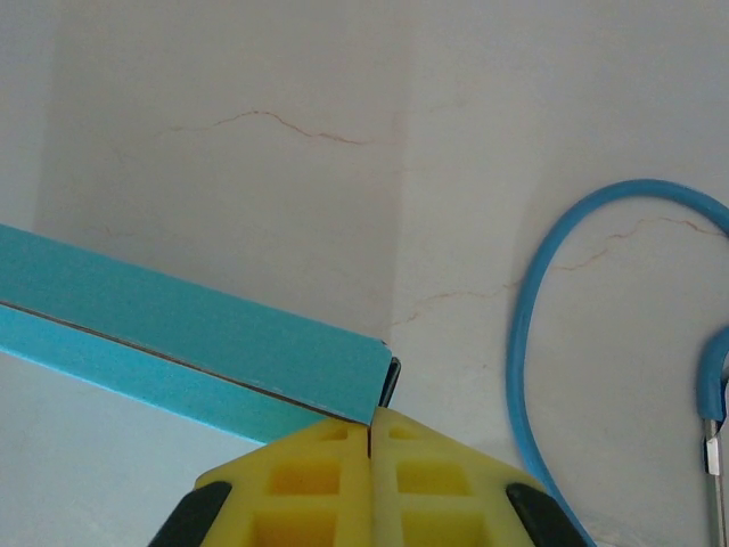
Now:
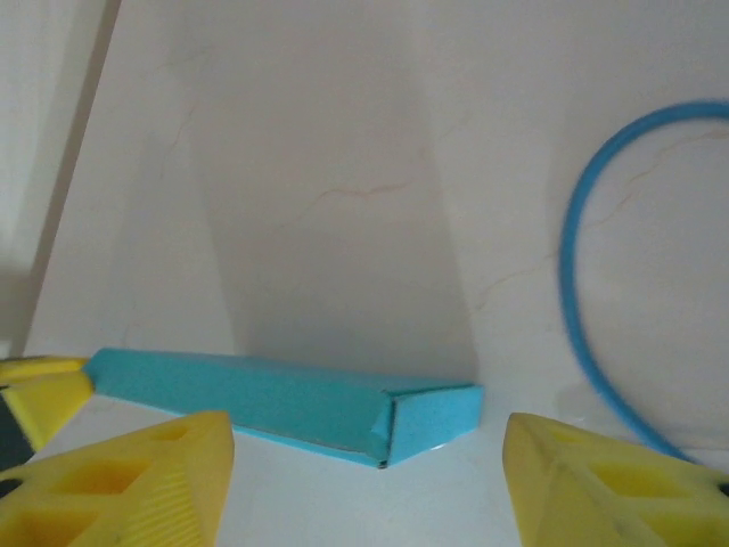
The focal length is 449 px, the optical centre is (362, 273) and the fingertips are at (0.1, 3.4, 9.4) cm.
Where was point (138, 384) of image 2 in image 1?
out of view
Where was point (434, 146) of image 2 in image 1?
[411, 116]
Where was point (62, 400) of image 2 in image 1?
out of view
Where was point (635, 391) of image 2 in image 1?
[560, 465]
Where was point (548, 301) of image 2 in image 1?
[493, 335]
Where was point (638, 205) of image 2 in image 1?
[608, 266]
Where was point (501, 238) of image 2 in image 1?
[459, 247]
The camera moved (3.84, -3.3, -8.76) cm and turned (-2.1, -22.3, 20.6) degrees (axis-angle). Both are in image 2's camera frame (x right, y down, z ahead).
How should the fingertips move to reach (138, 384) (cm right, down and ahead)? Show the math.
Same point in image 1: out of view, so can't triangulate
Depth by eye ≈ 24.0 cm
Right of the camera = (x - centre x) · depth / focal length = (138 - 362) · 24.0 / 449 = -12.0 cm
Down from the camera = (y - centre y) · depth / focal length = (384 - 273) · 24.0 / 449 = 5.9 cm
From the fingertips = (right, down, depth) - fingertips = (-12.0, 5.9, 24.0) - (0.1, 3.4, 9.4) = (-12.1, 2.5, 14.6) cm
Would closing now pinch that exact spot? no
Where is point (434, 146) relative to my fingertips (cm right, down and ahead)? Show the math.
Same point in image 1: (411, 116)
Lens distortion: small
Corrected for the turn = (411, 116) rotated by (2.1, 22.3, -20.6) degrees = (531, 39)
Shift in y = 39 - 146 = -107 px
Pixels from centre = 39 - 273 = -234 px
Depth = (focal length · move down - pixels from centre · move ahead) / shift = (449 · (-3.3) - (-234) · (-8.76)) / (-107) = (-1481.7 - 2049.84) / (-107) = -3531.54 / (-107) = 33.0 cm
Right of the camera = (x - centre x) · depth / focal length = (434 - 362) · 33.0 / 449 = 5.3 cm
Down from the camera = (y - centre y) · depth / focal length = (146 - 273) · 33.0 / 449 = -9.3 cm
From the fingertips = (right, down, depth) - fingertips = (5.3, -9.3, 33.0) - (0.1, 3.4, 9.4) = (5.2, -12.7, 23.6) cm
Would closing now pinch that exact spot? no
